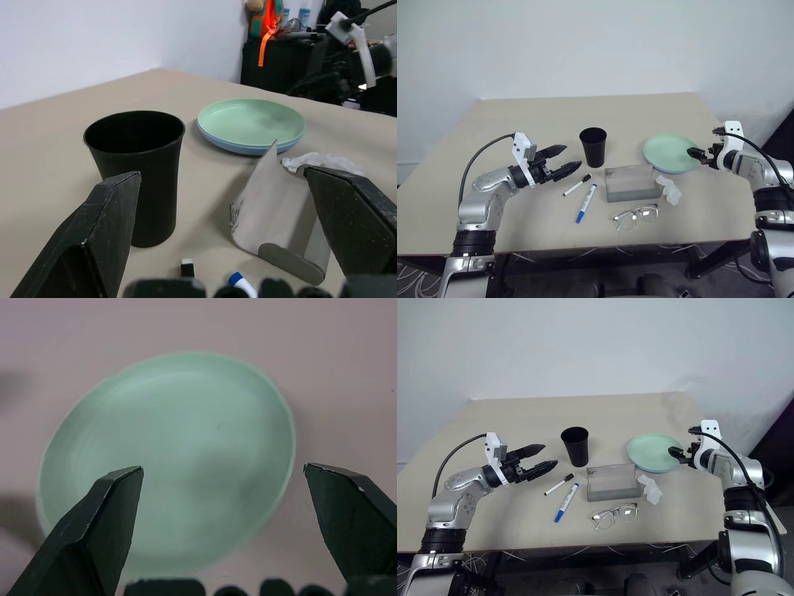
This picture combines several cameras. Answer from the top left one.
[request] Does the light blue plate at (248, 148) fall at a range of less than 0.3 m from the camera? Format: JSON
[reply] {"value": false}
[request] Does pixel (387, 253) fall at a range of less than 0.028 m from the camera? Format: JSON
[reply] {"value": false}
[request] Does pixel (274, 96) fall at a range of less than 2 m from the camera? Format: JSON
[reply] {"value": true}
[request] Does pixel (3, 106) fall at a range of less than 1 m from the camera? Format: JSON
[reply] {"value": true}
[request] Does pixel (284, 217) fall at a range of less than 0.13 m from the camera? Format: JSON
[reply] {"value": false}
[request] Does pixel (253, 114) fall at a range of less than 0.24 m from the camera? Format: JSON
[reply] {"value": false}
